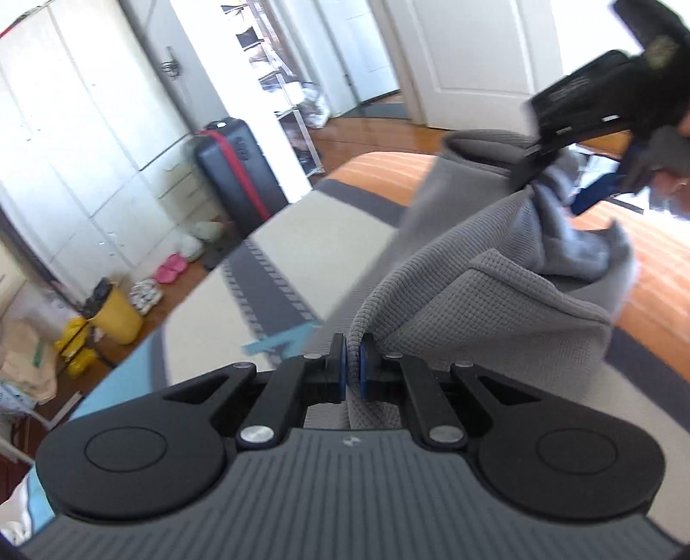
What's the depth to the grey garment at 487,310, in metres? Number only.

0.14

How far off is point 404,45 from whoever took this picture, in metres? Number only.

1.38

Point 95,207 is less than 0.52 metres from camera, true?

nope

